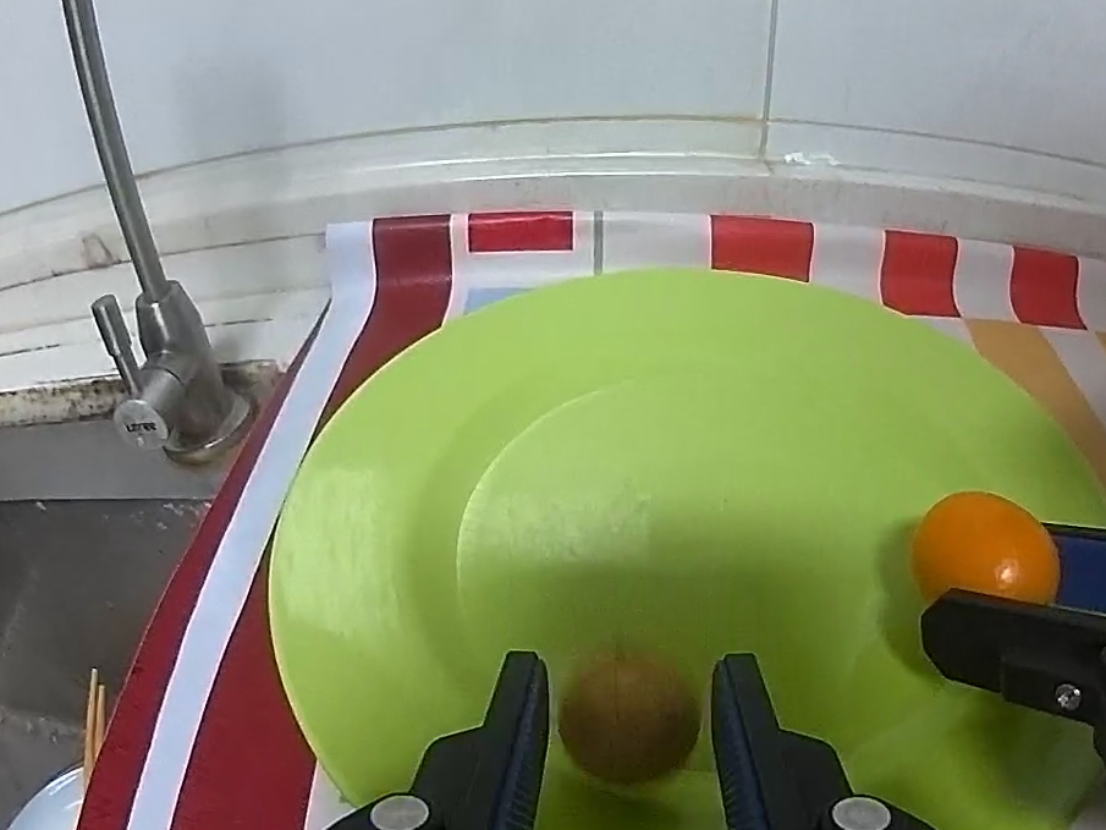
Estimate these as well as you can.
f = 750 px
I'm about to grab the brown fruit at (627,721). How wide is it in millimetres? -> 22 mm.
